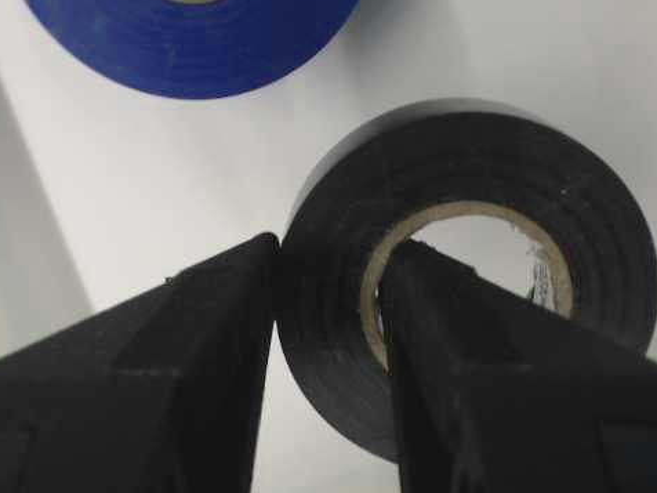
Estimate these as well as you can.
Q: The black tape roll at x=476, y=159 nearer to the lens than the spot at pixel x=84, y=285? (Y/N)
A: Y
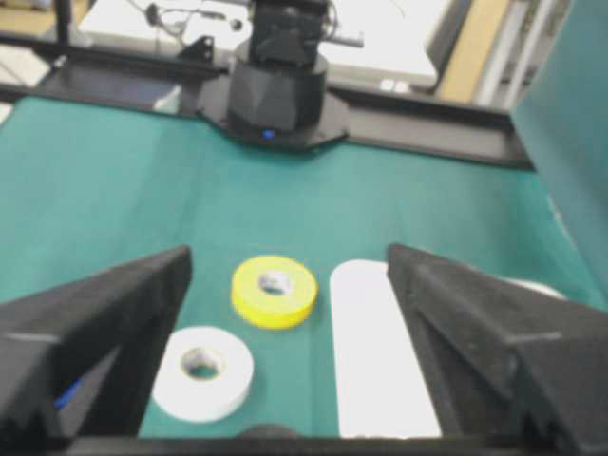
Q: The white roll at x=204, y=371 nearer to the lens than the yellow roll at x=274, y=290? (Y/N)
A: Y
